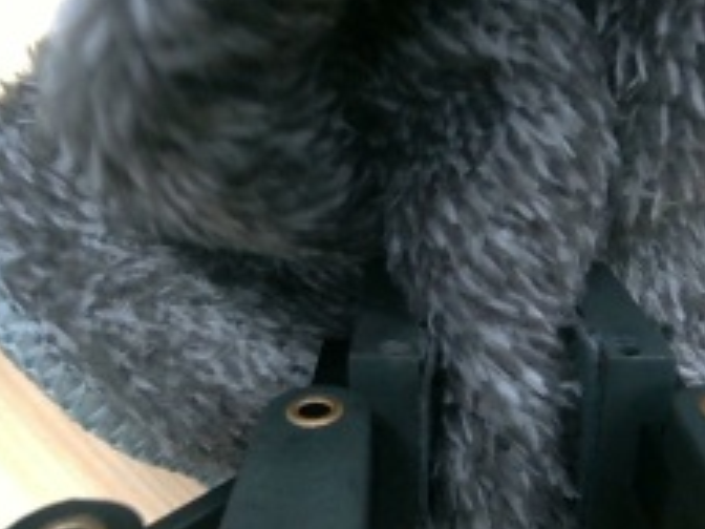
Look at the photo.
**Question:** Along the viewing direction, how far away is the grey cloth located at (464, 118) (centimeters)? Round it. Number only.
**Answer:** 8

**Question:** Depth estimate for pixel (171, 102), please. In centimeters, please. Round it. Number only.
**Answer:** 7

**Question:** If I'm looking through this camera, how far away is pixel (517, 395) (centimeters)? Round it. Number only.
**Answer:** 8

